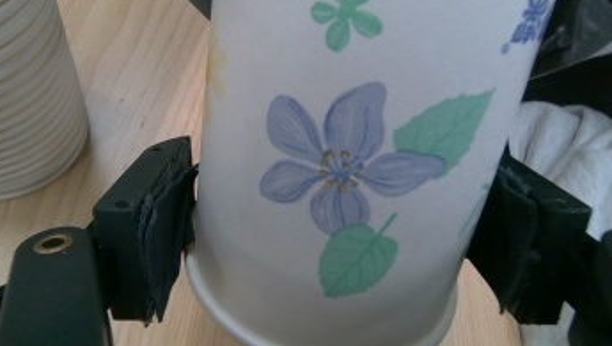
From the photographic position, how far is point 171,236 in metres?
0.07

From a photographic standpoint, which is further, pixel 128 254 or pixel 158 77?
pixel 158 77

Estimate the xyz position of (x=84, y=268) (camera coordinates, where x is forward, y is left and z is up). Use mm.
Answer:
(50, 30, -13)

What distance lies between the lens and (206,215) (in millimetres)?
65

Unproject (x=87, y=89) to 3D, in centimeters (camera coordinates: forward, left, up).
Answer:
(18.5, 11.1, 4.2)

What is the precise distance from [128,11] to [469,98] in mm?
221

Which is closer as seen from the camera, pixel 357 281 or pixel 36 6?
pixel 357 281

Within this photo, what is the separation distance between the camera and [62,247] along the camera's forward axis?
2.09 inches

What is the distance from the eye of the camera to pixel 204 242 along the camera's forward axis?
66 millimetres

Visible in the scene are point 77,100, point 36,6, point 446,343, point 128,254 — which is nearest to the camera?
point 128,254

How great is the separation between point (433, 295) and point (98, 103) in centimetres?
18.0

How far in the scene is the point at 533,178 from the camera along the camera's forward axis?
69 millimetres

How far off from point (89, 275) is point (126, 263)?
0.01 meters

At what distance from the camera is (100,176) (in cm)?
16.9

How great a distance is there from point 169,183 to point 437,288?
0.162ft

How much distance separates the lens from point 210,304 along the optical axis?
6.7 centimetres

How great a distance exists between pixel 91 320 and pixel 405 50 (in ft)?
0.16

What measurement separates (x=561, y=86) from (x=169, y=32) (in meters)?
0.32

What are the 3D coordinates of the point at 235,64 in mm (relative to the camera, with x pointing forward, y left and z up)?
(54, 10, 15)

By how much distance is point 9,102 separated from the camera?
0.370ft

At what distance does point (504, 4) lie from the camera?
0.05m

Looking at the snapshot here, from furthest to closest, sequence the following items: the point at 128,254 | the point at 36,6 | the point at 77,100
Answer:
the point at 77,100
the point at 36,6
the point at 128,254
